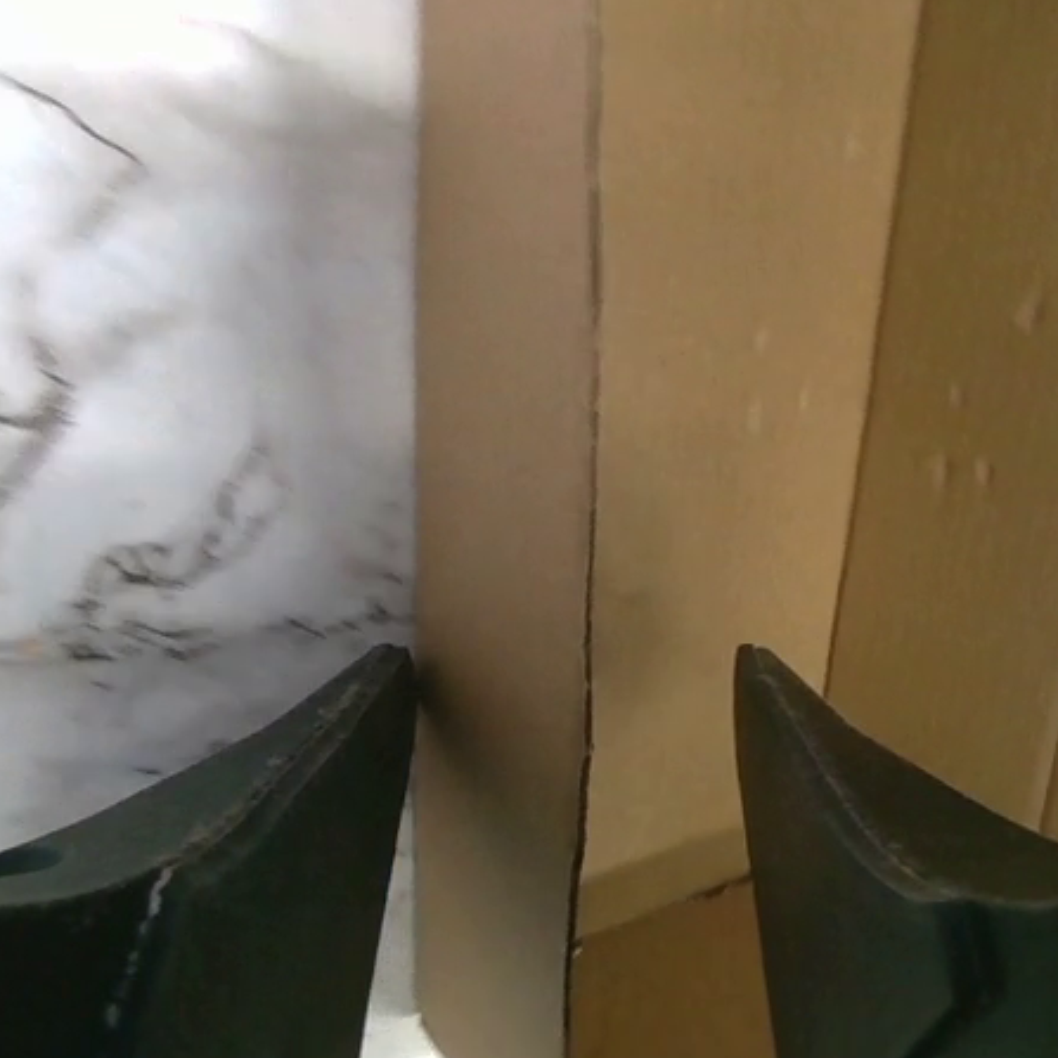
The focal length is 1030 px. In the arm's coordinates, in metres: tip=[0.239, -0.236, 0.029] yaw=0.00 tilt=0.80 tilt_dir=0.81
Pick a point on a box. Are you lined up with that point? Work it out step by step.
Box: at (1018, 294)
Going straight down, the gripper lands at: (519, 633)
Error right in the picture ≈ 0.071 m
Error up in the picture ≈ 0.050 m
Picture right, in the arm's axes = (cos(yaw), sin(yaw)) = (cos(0.00), sin(0.00)) = (1.000, 0.000)
Picture up, in the arm's axes = (-sin(yaw), cos(yaw)) = (0.000, 1.000)
Move = error right * picture right + error up * picture up = 0.071 * (1.000, 0.000) + 0.050 * (0.000, 1.000) = (0.071, 0.050) m
New position = tip + move = (0.239, -0.236) + (0.071, 0.050) = (0.310, -0.186) m
Distance to move = sqrt(0.071^2 + 0.050^2) = 0.087 m
Lined up (within 0.02 m)? 0.087 >= 0.02, so no
